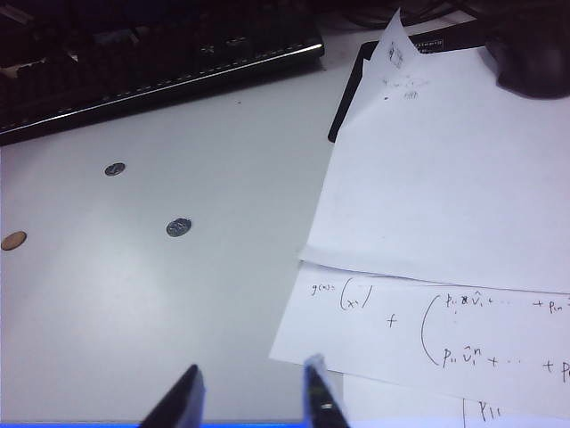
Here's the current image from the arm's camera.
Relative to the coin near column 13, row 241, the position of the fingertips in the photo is lower.
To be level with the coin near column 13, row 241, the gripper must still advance 0.202 m.
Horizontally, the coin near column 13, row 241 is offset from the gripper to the left.
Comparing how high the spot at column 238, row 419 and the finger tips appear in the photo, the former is lower.
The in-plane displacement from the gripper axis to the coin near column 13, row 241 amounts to 0.220 m to the left and 0.110 m down.
